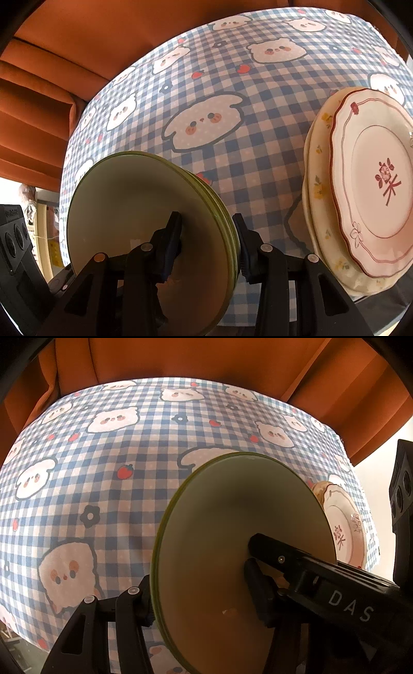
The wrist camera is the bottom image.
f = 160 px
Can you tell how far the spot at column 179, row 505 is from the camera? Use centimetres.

7.5 cm from the camera.

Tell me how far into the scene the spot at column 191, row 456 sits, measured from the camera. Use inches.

It's 8.5 in away.

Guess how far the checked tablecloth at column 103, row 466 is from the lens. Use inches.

6.9 in or so.

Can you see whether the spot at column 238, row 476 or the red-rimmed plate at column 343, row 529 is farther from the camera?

The farther one is the red-rimmed plate at column 343, row 529.

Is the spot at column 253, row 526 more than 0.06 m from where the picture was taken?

yes

